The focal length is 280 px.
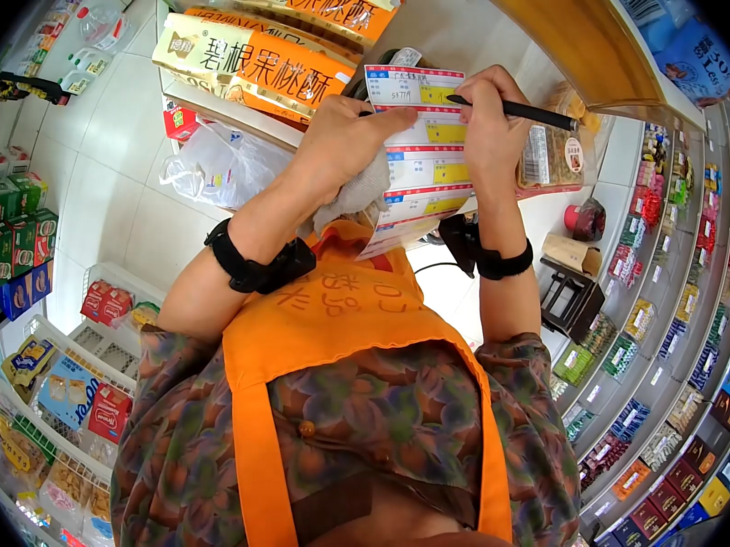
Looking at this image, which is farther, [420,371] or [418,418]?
[420,371]

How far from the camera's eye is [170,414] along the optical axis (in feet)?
0.48

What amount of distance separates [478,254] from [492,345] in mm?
110

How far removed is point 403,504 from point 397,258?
14.03 inches

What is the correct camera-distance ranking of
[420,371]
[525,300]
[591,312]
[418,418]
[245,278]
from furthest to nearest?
[591,312] → [525,300] → [245,278] → [420,371] → [418,418]

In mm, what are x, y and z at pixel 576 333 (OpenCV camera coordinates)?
(1250, 347, 1283)

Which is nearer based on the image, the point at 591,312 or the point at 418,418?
the point at 418,418

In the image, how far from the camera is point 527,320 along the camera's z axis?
10.56 inches

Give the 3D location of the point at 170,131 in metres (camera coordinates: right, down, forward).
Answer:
(-0.442, -0.329, 0.465)

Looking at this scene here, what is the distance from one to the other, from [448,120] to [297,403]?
26.7 centimetres

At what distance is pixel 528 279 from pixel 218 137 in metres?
0.53

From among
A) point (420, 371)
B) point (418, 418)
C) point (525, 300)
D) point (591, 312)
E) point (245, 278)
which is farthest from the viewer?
point (591, 312)

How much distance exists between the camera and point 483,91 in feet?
0.54

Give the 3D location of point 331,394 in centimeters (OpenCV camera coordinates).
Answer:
(-2.2, 7.9, 17.2)

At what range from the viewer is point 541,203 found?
1.46 metres

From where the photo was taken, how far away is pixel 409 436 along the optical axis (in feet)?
0.50

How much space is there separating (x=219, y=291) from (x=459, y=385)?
0.21 m

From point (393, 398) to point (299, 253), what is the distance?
6.37 inches

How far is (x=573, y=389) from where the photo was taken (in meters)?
1.32

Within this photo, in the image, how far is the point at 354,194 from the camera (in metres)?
0.22

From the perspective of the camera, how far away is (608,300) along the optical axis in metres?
1.22

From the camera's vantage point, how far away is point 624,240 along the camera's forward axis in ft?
4.11
